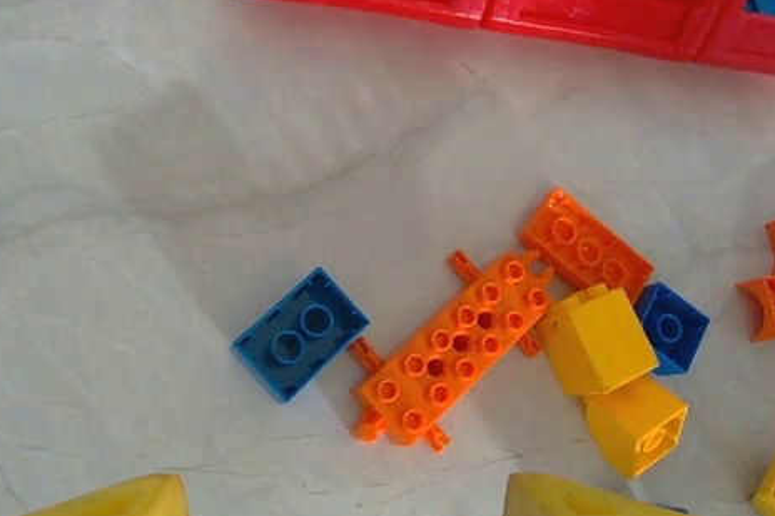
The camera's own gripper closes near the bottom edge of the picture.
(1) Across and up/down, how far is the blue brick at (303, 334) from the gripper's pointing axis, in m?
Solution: It's 0.015 meters left and 0.071 meters down in the gripper's frame.
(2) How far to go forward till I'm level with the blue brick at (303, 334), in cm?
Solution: It's 15.9 centimeters.
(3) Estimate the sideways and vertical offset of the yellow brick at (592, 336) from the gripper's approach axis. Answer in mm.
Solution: Move 109 millimeters right and 81 millimeters down.
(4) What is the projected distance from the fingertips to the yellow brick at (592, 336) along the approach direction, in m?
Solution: I'd say 0.173 meters.
